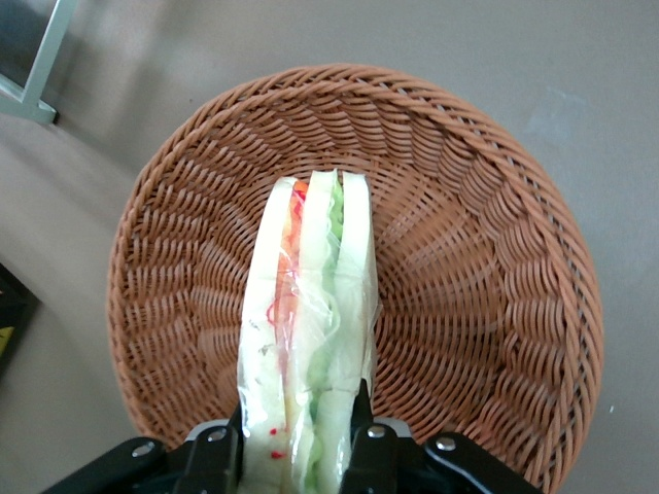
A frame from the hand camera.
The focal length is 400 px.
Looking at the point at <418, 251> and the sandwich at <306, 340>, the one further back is the point at <418, 251>.
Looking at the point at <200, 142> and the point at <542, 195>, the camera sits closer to the point at <542, 195>.
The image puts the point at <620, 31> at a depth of 227 mm.
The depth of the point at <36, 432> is 374 mm.
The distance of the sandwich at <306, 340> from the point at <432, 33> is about 220 mm.
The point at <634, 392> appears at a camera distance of 235 mm.
